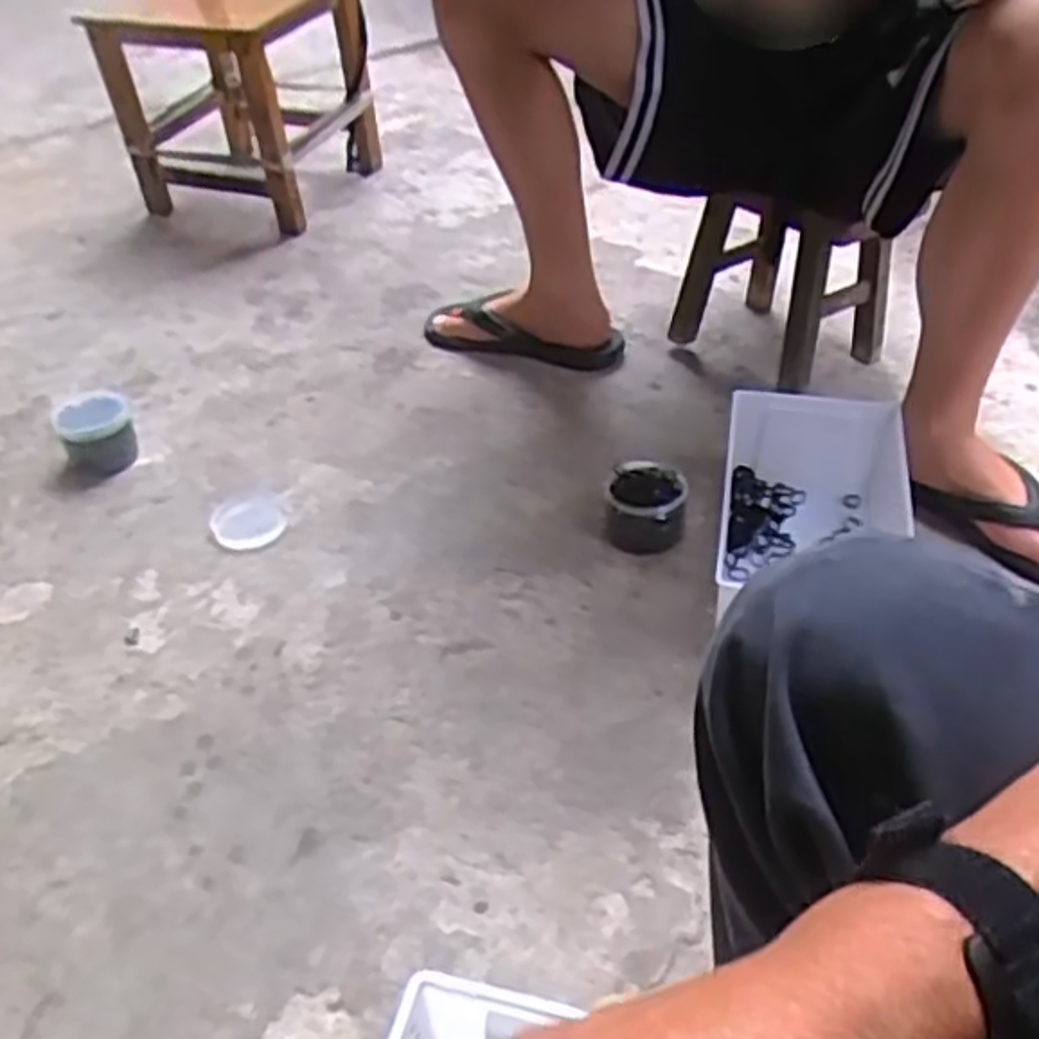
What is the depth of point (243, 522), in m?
1.102
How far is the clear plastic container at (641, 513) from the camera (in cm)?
104.2
